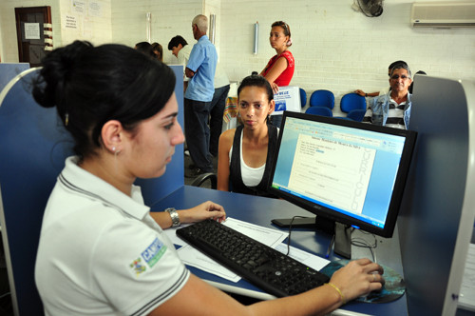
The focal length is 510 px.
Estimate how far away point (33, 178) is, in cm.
129.1
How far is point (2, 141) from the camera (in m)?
1.206
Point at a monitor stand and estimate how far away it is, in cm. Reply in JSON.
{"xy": [326, 227], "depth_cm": 157.9}
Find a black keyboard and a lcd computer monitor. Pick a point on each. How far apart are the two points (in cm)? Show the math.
Black keyboard: pixel (253, 260), depth ~ 134.8 cm
Lcd computer monitor: pixel (343, 172), depth ~ 146.6 cm
Gap in the image plane ~ 35.0 cm
Depth gap = 146.6 - 134.8 = 11.8 cm
Total distance = sqrt(gap in the image plane**2 + depth gap**2) = sqrt(35.0**2 + 11.8**2) = 36.9 cm
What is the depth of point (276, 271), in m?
1.304
